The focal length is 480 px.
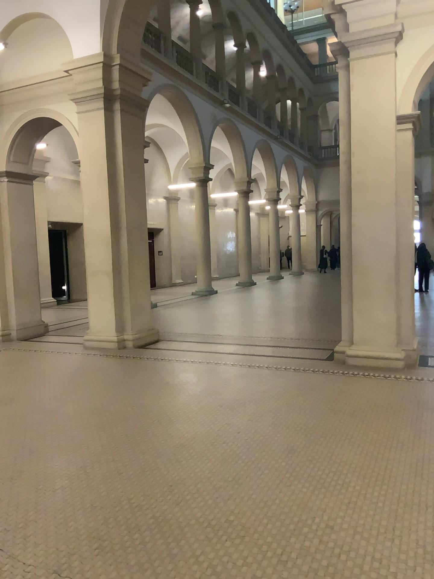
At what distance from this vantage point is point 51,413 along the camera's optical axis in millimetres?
4637

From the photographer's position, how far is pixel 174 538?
2615 mm

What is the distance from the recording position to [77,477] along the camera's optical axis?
335 centimetres

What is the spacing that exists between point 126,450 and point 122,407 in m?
1.04

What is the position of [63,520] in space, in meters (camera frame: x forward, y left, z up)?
(2.83, 0.90, -1.40)

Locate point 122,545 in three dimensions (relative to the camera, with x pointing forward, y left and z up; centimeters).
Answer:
(258, 51, -141)

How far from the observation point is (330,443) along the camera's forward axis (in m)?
3.79

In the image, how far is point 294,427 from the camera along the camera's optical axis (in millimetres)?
4145

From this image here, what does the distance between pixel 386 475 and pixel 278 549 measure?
1.12 metres

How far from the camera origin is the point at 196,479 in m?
3.27

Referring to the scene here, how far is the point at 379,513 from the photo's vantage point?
2.79 meters

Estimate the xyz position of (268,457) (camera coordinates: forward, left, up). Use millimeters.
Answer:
(3586, -396, -1300)

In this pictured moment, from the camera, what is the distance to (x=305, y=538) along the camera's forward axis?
2.57 m

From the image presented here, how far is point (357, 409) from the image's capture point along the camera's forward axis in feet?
14.8
